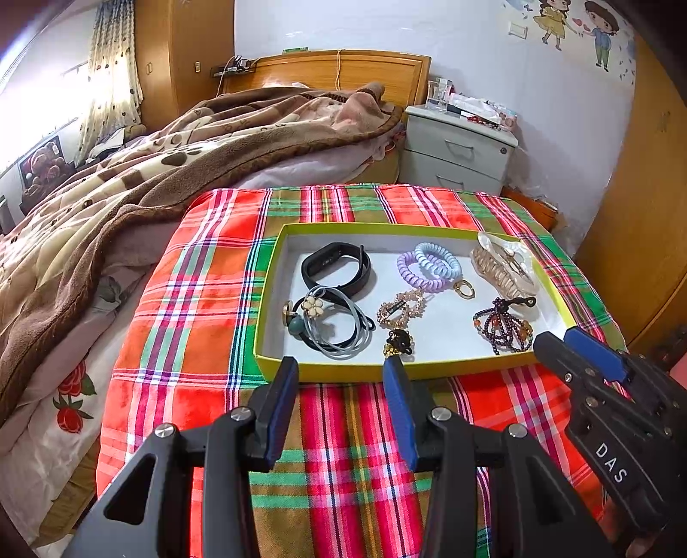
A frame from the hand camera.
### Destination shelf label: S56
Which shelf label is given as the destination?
S56

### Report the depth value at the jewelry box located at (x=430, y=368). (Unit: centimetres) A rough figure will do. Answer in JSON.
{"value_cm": 16}

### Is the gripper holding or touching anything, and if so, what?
It doesn't appear to be holding anything

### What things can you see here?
Bed, blanket, nightstand, curtain, plaid cloth, tray, hair ties, bracelets, grippers

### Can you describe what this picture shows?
A bedroom where dark robot grippers reach toward a shallow tray of hair ties and bracelets on a plaid cloth, with an unmade bed and a nightstand behind.

